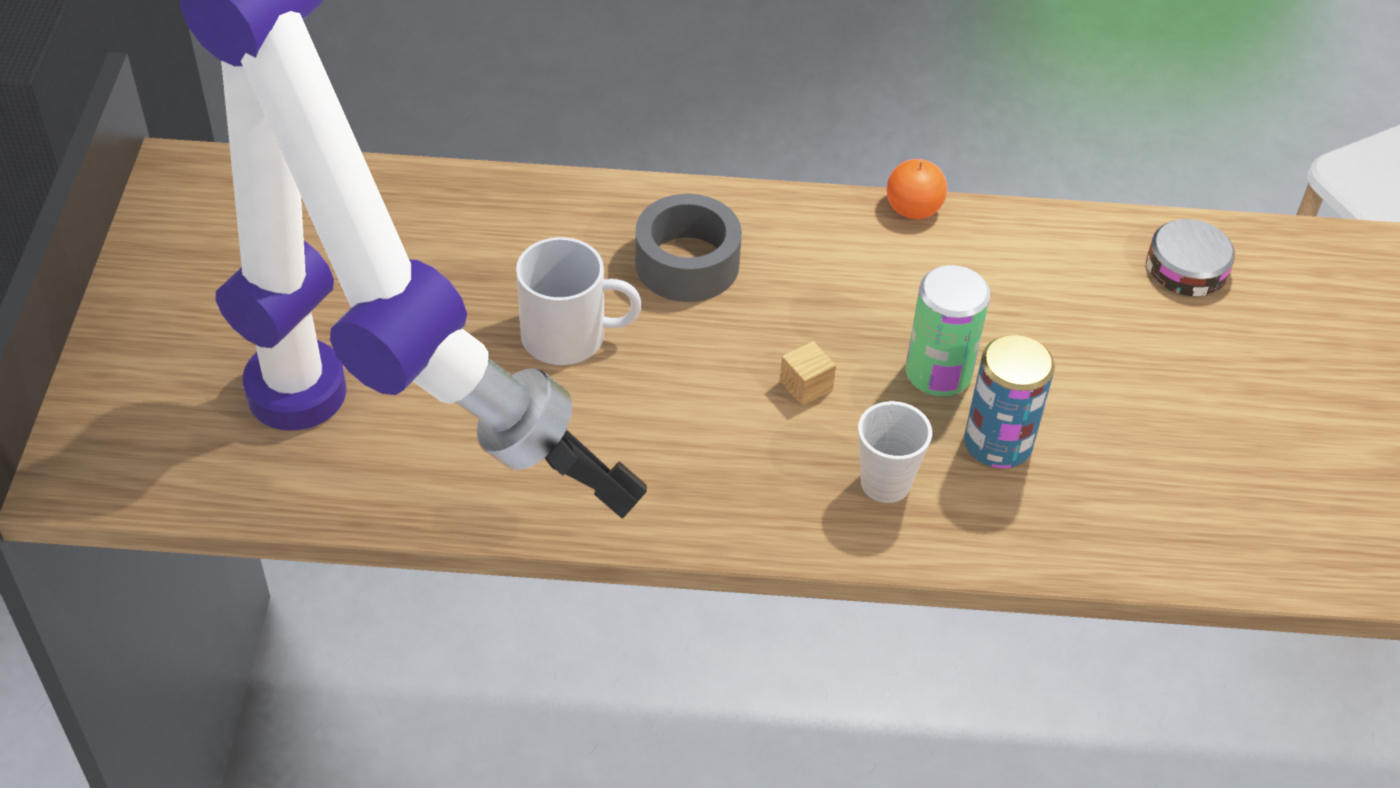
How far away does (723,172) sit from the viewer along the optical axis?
3.298 m

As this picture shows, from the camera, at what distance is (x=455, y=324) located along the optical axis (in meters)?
1.404

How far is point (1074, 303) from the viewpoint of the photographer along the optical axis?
1.874 metres

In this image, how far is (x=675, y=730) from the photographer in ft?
8.419

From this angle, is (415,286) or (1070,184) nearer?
(415,286)

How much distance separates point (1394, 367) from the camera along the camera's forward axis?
183.1cm

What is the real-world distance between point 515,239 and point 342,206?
54.7cm

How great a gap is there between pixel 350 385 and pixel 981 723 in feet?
3.908

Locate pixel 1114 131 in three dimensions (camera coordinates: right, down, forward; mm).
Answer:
(765, -484, 3401)

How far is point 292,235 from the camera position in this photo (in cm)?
156.9

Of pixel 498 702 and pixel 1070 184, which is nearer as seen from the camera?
pixel 498 702

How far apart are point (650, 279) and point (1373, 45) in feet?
7.450

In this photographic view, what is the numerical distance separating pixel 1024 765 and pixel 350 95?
1.747 meters

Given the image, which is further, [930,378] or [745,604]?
[745,604]

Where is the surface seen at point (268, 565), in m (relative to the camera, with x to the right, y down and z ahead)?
(-0.637, 0.253, 2.723)

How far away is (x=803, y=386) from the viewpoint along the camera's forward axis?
1.754 m

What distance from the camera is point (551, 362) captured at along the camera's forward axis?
70.79 inches
